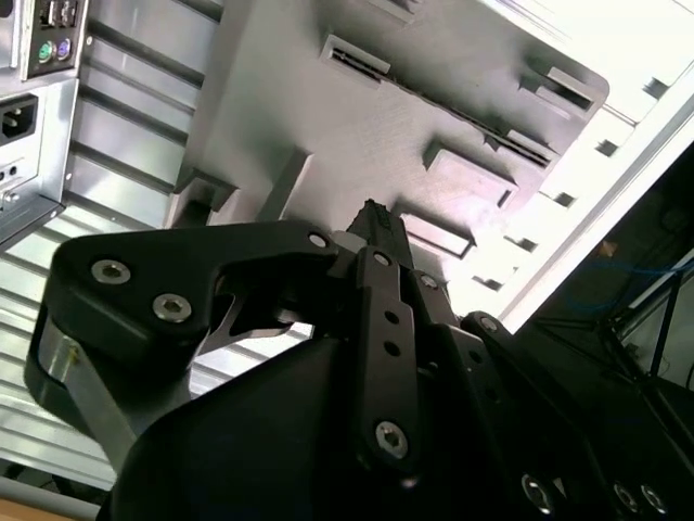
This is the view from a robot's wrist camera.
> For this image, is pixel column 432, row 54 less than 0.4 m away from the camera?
Yes
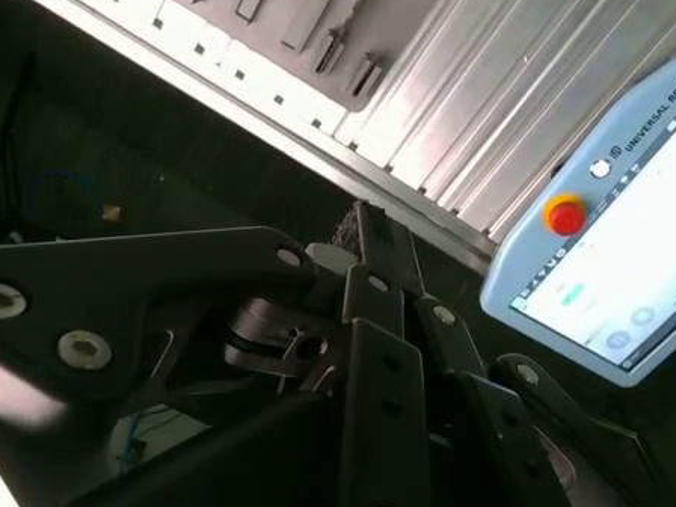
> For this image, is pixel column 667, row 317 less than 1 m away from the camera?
Yes
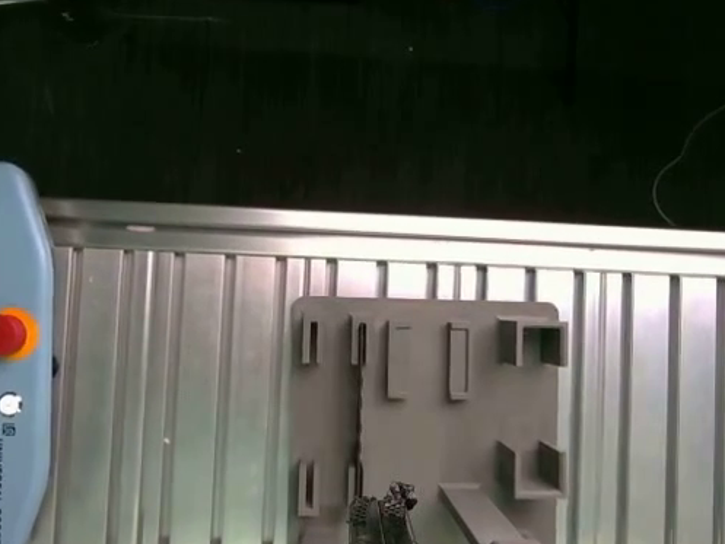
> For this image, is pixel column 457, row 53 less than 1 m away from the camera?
No
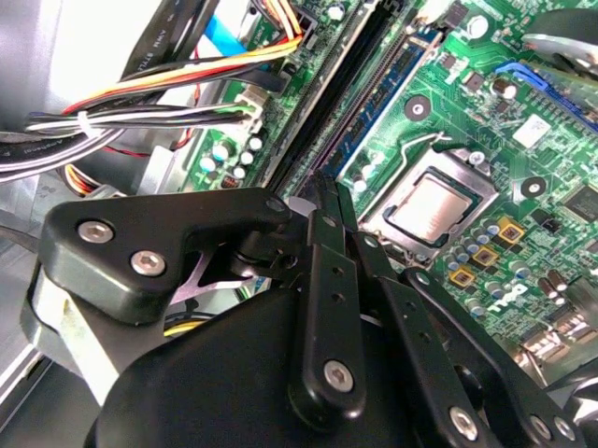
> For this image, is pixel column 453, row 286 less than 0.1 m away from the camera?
No
